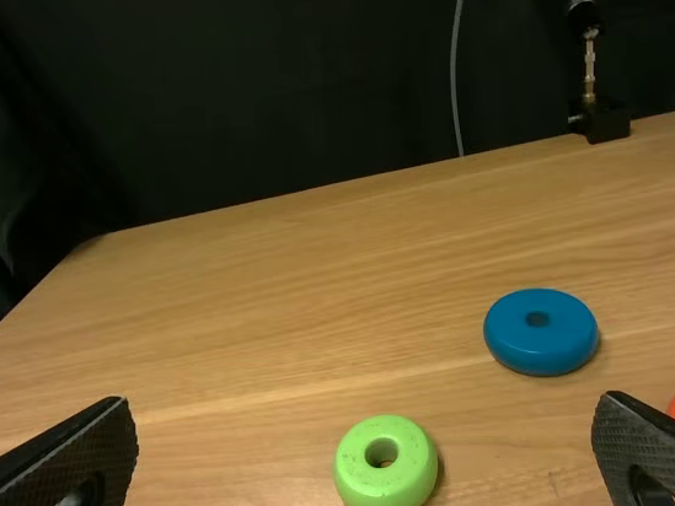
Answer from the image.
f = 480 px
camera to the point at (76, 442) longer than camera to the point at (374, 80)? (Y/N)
N.
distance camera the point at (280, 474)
Its depth is about 26.3 cm.
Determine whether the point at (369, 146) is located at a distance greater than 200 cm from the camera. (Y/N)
N.
